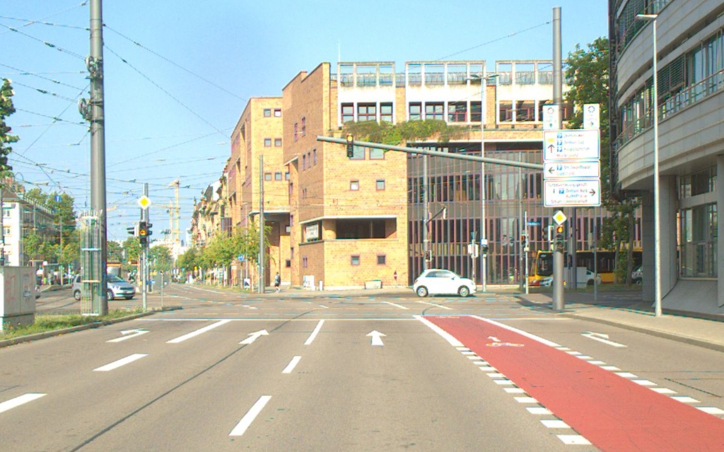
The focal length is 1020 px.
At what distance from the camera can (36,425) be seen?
10082 mm

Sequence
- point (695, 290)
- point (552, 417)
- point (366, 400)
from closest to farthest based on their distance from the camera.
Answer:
point (552, 417), point (366, 400), point (695, 290)

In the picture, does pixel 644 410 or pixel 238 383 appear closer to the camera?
pixel 644 410

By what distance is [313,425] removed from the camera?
1013 centimetres

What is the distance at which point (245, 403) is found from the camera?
1180 cm

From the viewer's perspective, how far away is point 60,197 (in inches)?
2328

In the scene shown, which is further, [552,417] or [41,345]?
[41,345]

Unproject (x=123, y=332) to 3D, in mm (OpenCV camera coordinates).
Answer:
(-5772, 2471, 24901)

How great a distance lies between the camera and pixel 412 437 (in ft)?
31.0

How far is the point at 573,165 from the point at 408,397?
2923 cm

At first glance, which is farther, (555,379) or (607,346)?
(607,346)

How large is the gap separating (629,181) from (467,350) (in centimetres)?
2269

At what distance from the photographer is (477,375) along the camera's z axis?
50.0 feet

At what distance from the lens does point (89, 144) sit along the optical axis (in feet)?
121

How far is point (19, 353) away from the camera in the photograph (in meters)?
18.6

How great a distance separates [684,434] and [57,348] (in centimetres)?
1334

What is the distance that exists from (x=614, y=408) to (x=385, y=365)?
5.87 metres

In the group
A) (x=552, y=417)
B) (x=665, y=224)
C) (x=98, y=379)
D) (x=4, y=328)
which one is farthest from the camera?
(x=665, y=224)

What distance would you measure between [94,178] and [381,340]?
12.6 meters

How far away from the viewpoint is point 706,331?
23058 mm

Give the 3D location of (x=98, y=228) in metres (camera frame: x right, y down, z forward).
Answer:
(-7.83, 0.08, 30.63)

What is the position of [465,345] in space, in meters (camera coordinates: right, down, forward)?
(2.16, 2.38, 21.12)

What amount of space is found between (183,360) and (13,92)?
776 centimetres
